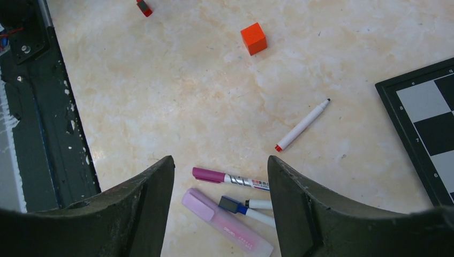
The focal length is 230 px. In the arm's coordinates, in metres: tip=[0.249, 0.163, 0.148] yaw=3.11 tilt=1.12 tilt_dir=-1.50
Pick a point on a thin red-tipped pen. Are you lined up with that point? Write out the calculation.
Thin red-tipped pen: at (301, 126)
Where the gripper would land if lowered vertically: (247, 174)
Gap right in the image ≈ 0.066 m
Gap up in the image ≈ 0.054 m
Image right, in the arm's axes = (cos(yaw), sin(yaw)) = (cos(3.11), sin(3.11)) = (-1.000, 0.032)
Image up, in the arm's axes = (-sin(yaw), cos(yaw)) = (-0.032, -1.000)
Move = gap right × image right + gap up × image up = 0.066 × (-1.000, 0.032) + 0.054 × (-0.032, -1.000) = (-0.068, -0.052) m
Goal = tip + move = (0.249, 0.163) + (-0.068, -0.052) = (0.181, 0.111) m
Length of the move = √((-0.068)² + (-0.052)²) = 0.086 m
Lined up (within 0.02 m)? 0.086 ≥ 0.02, so no
